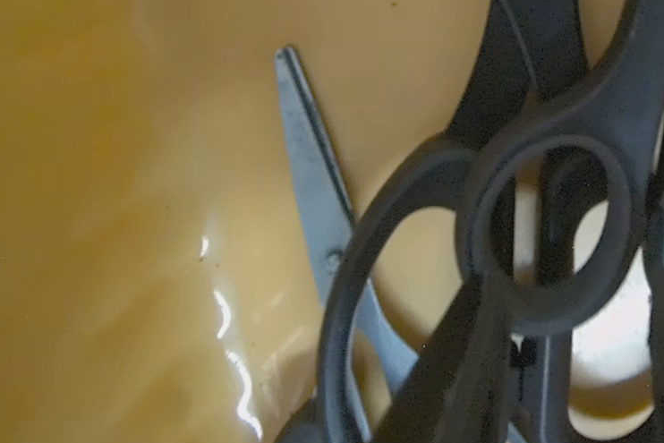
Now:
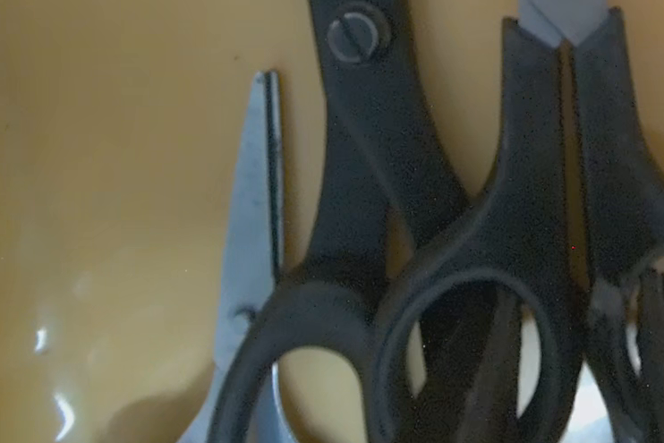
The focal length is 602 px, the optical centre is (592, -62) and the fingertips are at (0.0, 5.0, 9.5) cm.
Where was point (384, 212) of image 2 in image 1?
[524, 88]
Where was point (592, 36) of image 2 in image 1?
out of view
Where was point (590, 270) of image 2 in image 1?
out of view
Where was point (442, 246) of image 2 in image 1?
[560, 108]
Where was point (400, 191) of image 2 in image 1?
[540, 78]
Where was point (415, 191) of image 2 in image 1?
[552, 80]
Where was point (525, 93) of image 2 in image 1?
out of view
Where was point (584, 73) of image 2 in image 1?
out of view
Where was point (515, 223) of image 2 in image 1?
[623, 106]
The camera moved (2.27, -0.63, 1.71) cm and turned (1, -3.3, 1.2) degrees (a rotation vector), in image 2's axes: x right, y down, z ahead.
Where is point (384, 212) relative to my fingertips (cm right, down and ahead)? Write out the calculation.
Match in image 1: (524, 88)
Lens distortion: small
With the camera's turn undone = (524, 88) rotated by (-1, 3.3, -1.2) degrees = (562, 100)
Shift in x = 562 − 384 = 178 px
Pixels from centre = 562 − 592 = -30 px
Depth = (focal length × move right − pixels from centre × move ahead) ÷ shift = (602 × 2.27 − (-30) × 1.71) ÷ 178 = (1366.54 − (-51.3)) ÷ 178 = 1417.84 ÷ 178 = 8.0 cm
Right of the camera ≈ -2.8 cm
Down from the camera ≈ 3.4 cm
Offset = (right, down, depth) − fingertips = (-2.8, 3.4, 8.0) − (0.0, 5.0, 9.5) = (-2.8, -1.6, -1.5) cm
If I closed now, would that point be between the fingertips? no
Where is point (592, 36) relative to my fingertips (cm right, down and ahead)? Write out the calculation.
Match in image 1: out of view, so can't triangulate
Depth ≈ 8.5 cm
Right of the camera = (x − centre x) × depth ÷ focal length = (592 − 592) × 8.5 ÷ 602 = 0.0 cm
Down from the camera = (y − centre y) × depth ÷ focal length = (36 − (-62)) × 8.5 ÷ 602 = 1.4 cm
Offset = (right, down, depth) − fingertips = (0.0, 1.4, 8.5) − (0.0, 5.0, 9.5) = (0.0, -3.6, -1.0) cm
If I closed now, would that point be between the fingertips? no
